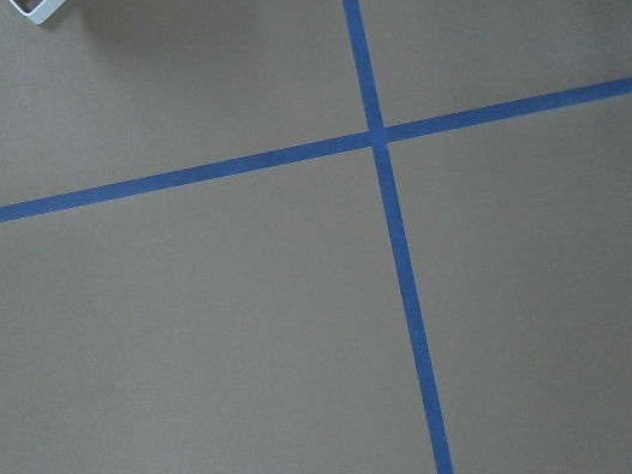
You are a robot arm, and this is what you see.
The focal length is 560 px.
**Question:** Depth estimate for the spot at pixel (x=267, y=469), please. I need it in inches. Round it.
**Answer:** 14

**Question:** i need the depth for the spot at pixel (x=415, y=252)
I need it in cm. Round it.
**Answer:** 36

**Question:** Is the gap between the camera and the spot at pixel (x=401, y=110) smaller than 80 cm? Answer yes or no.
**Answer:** yes

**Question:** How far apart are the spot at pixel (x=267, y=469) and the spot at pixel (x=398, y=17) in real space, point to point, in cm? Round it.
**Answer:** 30

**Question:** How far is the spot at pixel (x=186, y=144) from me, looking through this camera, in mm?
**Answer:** 361

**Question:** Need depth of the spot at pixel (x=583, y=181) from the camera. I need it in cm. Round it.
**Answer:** 35

